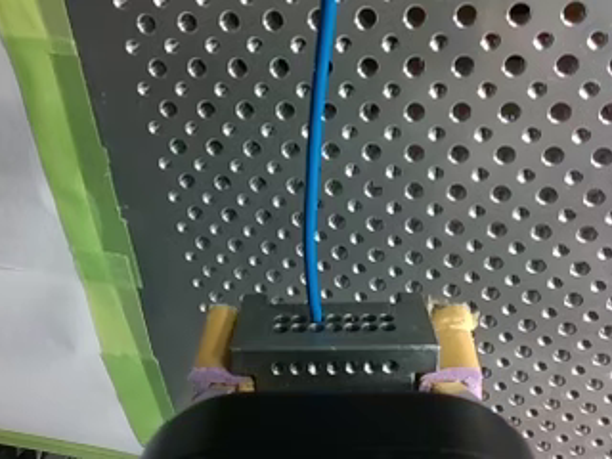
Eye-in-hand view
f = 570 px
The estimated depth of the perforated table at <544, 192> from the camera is 26.3 centimetres.
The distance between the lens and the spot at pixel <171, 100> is 28.4 centimetres.
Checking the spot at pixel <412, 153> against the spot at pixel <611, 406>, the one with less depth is the spot at pixel <412, 153>.
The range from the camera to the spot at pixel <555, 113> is 24.2 centimetres.
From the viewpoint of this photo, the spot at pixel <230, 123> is 28.2 centimetres away.
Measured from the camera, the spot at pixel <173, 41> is 26.8 centimetres away.
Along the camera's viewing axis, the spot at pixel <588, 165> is 24.7 centimetres out.
